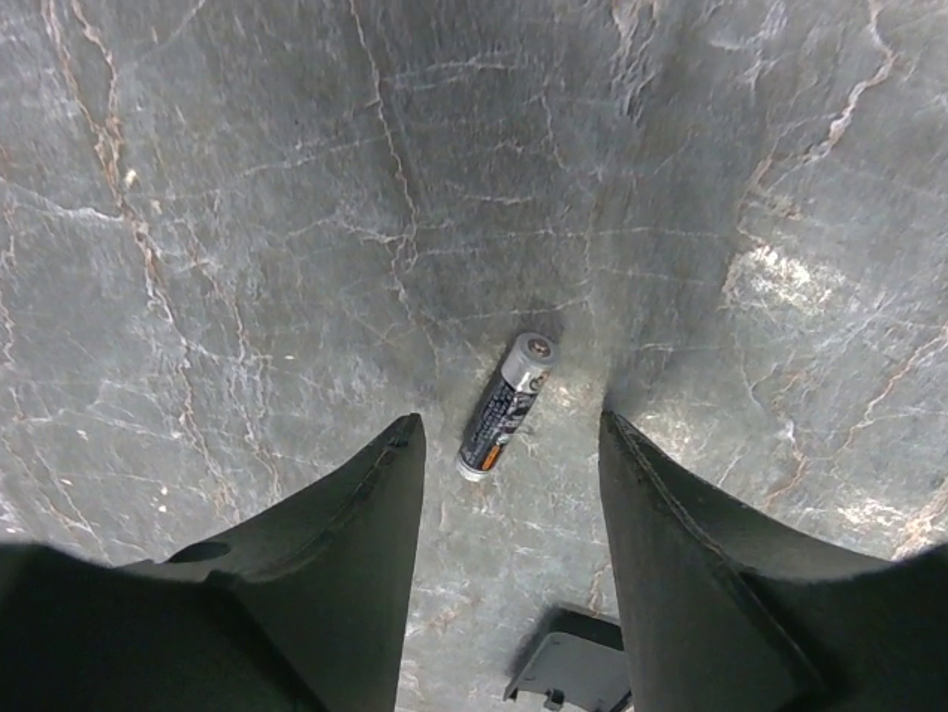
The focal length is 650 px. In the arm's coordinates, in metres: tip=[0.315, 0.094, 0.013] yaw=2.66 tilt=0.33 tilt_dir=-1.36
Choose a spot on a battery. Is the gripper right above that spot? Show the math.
Battery: at (518, 379)
Going straight down, the gripper lands at: (511, 429)
Offset right in the image ~ 0.002 m
Offset up in the image ~ 0.016 m
Image right, in the arm's axes = (cos(yaw), sin(yaw)) = (cos(2.66), sin(2.66)) = (-0.886, 0.463)
Image up, in the arm's axes = (-sin(yaw), cos(yaw)) = (-0.463, -0.886)
Move = offset right * image right + offset up * image up = 0.002 * (-0.886, 0.463) + 0.016 * (-0.463, -0.886) = (-0.009, -0.013) m
Target = tip + move = (0.315, 0.094) + (-0.009, -0.013) = (0.306, 0.081) m
Distance to move = sqrt((-0.009)**2 + (-0.013)**2) = 0.016 m
Lined up (within 0.02 m)? 0.016 < 0.02, so yes
